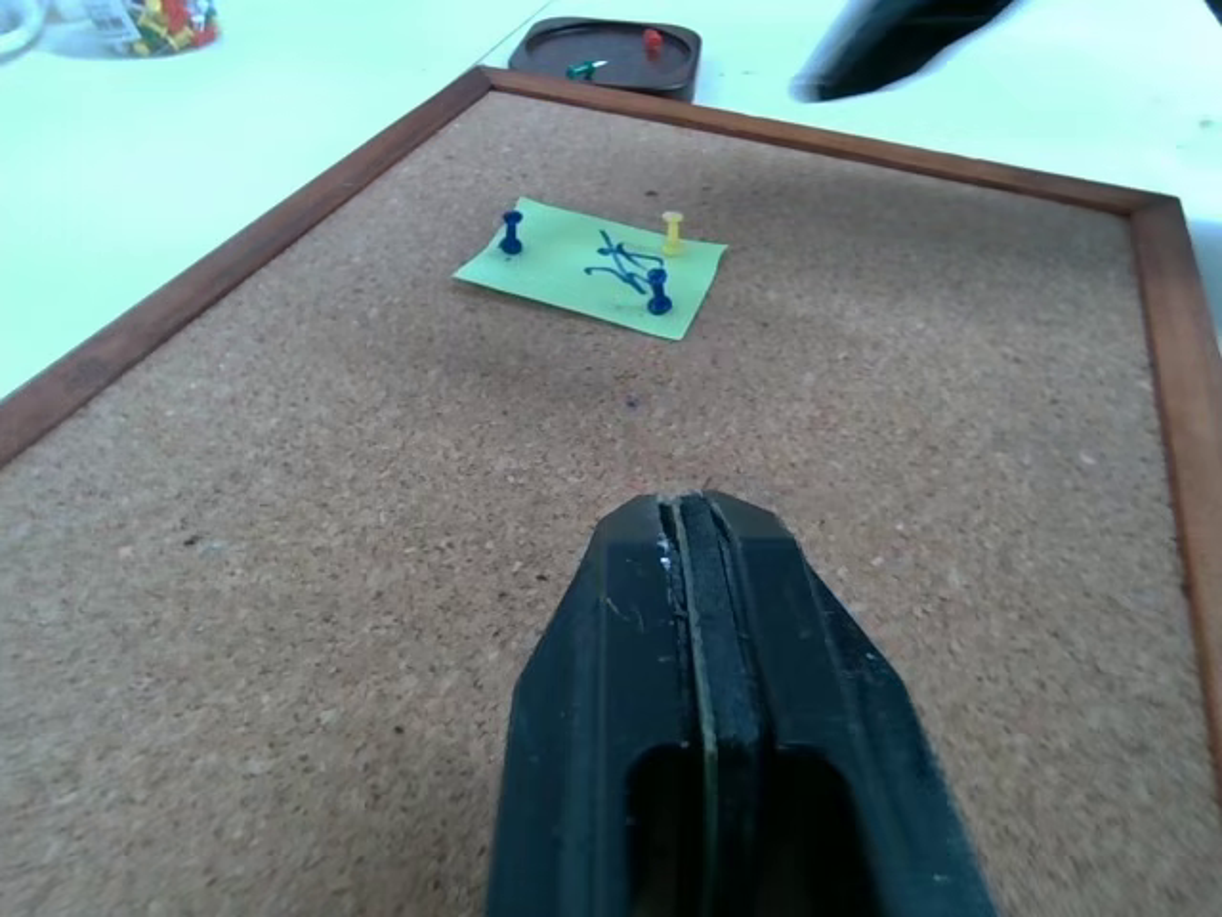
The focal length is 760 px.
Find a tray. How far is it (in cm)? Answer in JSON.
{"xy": [606, 48], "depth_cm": 37.6}
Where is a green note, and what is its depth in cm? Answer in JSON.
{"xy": [590, 266], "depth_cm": 23.8}
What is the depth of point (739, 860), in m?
0.06
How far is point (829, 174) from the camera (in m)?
0.29
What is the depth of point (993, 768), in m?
0.13
